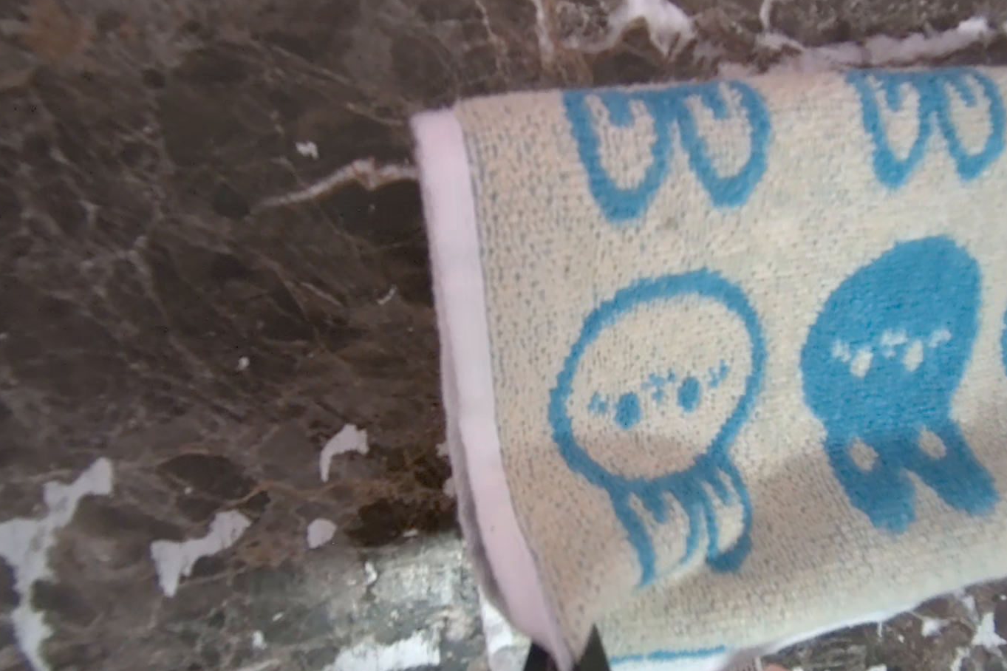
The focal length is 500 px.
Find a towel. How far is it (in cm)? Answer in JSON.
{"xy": [869, 333], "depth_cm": 11.5}
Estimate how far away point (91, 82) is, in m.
0.08
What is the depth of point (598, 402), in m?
0.10
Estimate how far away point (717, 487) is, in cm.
11.0
